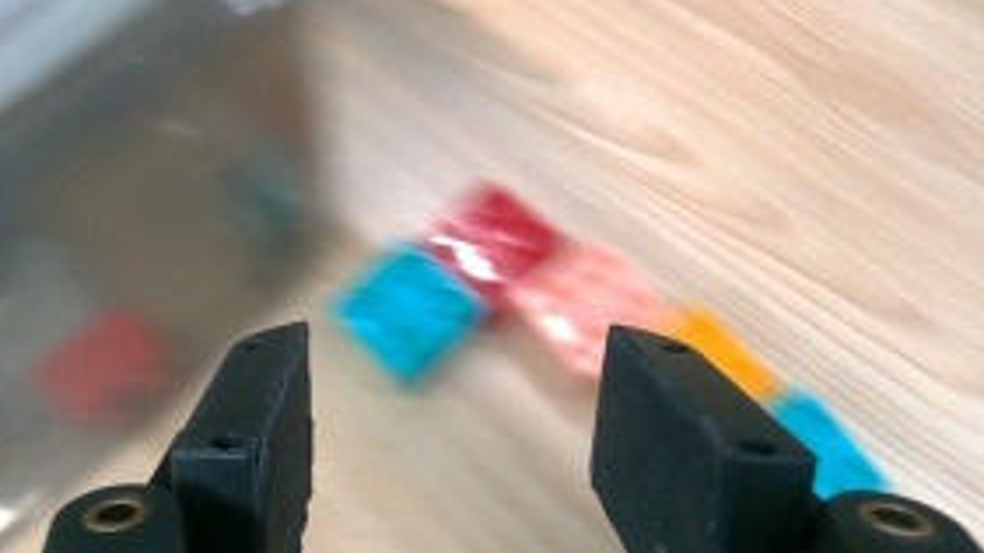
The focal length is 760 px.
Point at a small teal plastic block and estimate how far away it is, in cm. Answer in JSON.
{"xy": [411, 309], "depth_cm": 21.8}
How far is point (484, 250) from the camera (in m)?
0.222
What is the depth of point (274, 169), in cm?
26.2
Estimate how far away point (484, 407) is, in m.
0.226
